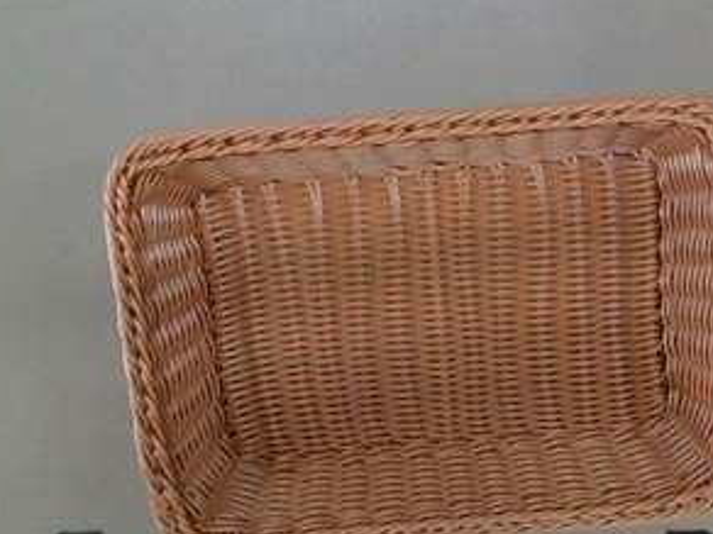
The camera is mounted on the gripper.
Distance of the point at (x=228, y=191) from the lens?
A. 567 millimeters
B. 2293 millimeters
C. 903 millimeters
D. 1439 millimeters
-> A
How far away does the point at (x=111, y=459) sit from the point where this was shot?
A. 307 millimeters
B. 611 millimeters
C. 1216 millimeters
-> B
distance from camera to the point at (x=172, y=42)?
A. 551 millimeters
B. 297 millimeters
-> A
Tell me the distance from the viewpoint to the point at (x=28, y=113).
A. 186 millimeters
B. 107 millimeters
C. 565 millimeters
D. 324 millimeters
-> C
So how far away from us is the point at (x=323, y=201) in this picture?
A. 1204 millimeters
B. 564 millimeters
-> B
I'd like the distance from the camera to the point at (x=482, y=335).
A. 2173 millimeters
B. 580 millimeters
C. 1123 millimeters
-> B
